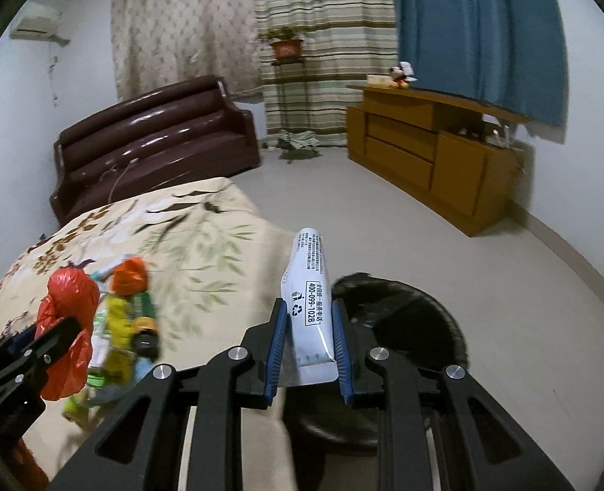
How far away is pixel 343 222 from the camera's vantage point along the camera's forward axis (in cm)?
135.5

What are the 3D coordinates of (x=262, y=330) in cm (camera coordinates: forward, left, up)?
(9.3, 1.6, -3.3)

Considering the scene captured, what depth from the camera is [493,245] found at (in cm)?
106.0

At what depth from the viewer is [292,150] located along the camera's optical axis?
242.4 cm

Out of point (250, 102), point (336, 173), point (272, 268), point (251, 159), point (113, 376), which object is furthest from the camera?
point (250, 102)

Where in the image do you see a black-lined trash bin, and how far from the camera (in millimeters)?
[411, 319], 335 millimeters

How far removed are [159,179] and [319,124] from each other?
1.533 m

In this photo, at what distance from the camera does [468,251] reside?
1.055 meters

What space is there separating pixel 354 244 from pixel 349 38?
6.278ft

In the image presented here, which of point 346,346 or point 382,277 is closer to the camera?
point 346,346

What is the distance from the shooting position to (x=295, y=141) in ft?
7.034

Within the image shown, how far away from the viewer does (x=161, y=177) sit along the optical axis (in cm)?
165.1

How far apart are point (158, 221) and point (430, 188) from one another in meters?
1.383

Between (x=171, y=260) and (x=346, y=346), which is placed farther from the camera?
(x=171, y=260)

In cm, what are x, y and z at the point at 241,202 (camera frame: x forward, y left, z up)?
(46.5, 11.7, 8.2)

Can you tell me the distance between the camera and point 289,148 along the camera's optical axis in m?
2.166

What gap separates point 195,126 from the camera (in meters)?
2.023

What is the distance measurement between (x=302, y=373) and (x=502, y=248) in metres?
1.425

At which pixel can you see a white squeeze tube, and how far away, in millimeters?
(311, 307), 115 millimeters
